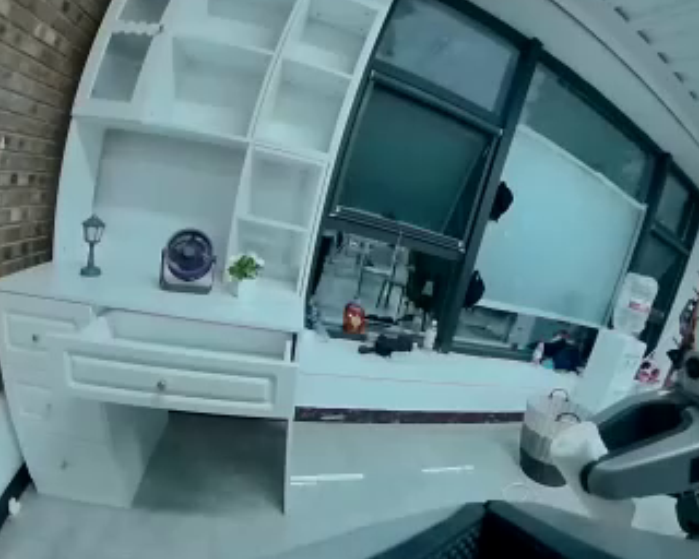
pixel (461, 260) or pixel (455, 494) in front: Pixel (455, 494).
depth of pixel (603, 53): 1.55 metres.
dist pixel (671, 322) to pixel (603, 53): 2.65 metres.
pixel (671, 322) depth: 2.25 metres.
